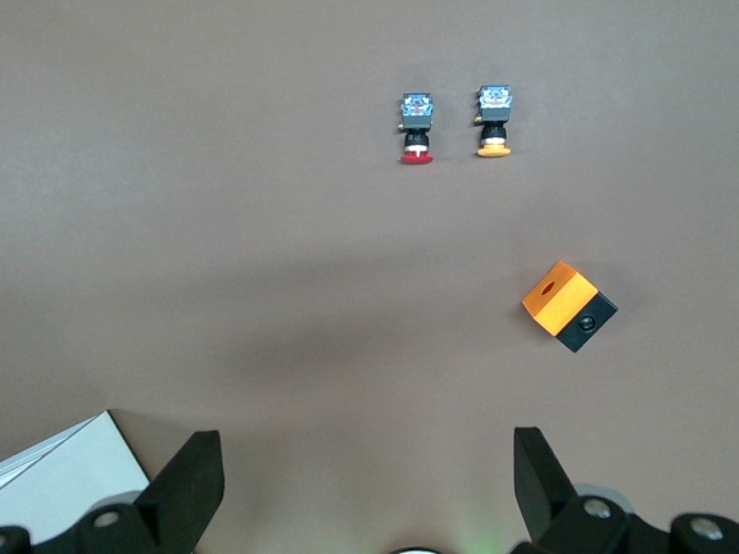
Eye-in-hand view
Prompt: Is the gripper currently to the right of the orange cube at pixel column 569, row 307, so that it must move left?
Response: no

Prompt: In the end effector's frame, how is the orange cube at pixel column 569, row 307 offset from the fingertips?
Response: 20.2 cm to the right / 4.1 cm down / 38.6 cm forward

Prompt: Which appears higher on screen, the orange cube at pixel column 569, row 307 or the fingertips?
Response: the orange cube at pixel column 569, row 307

